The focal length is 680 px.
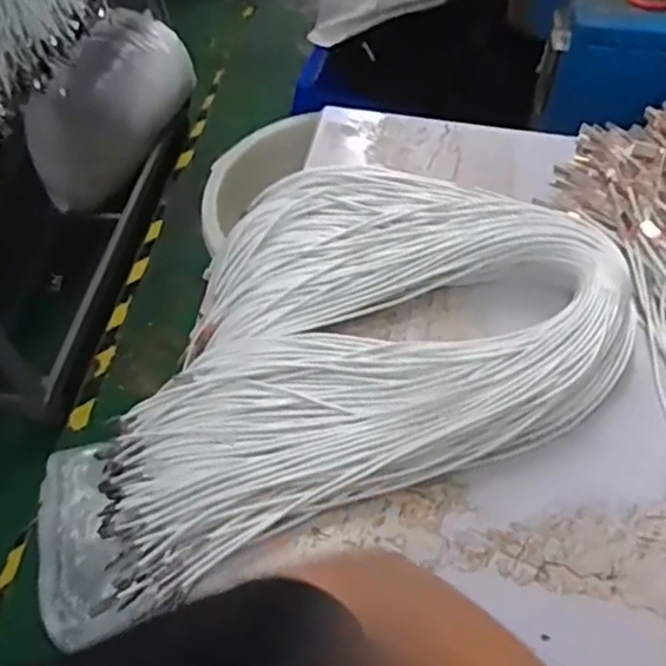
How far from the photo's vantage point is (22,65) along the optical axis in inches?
44.36

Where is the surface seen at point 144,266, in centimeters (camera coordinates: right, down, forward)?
(-47.4, -16.3, 174.1)

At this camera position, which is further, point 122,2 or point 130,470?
point 122,2

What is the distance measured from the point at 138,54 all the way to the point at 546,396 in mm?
1535

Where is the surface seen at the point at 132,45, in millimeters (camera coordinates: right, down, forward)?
(-480, -686, 1696)

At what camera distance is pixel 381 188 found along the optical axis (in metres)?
0.68

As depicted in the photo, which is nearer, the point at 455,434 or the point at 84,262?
the point at 455,434

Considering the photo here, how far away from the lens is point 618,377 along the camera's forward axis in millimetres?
526

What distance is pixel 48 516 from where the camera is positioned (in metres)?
1.19

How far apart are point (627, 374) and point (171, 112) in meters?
1.54

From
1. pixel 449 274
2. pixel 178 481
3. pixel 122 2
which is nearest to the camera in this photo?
pixel 178 481

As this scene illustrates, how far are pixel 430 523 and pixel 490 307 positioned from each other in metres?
0.22

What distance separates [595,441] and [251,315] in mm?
299

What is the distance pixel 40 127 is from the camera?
1.60 meters

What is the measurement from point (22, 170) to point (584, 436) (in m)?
1.60

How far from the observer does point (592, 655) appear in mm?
427

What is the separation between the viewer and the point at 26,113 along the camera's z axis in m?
1.58

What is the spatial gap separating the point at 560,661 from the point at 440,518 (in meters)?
0.12

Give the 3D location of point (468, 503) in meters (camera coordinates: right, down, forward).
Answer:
(0.099, 0.126, 0.492)

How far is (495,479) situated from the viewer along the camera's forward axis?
498mm

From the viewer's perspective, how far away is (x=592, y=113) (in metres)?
0.92

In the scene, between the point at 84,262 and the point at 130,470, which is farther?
the point at 84,262

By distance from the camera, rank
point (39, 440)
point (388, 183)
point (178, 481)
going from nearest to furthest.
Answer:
point (178, 481) < point (388, 183) < point (39, 440)
